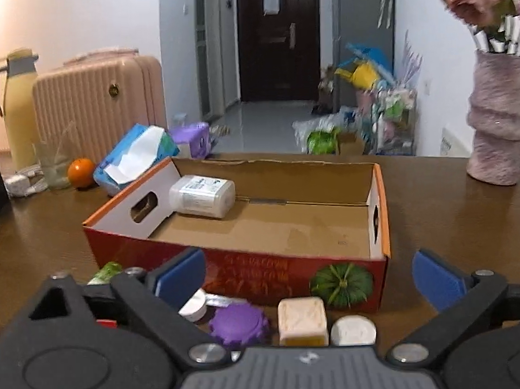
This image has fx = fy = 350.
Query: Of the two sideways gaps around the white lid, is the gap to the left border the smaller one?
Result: No
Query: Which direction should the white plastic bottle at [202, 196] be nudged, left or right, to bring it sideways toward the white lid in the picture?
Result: Right
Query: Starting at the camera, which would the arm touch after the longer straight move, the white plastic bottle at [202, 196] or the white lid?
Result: The white plastic bottle
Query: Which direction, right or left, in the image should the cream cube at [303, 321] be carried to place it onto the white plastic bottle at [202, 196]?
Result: Left
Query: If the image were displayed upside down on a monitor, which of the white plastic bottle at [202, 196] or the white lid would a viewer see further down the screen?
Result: The white plastic bottle
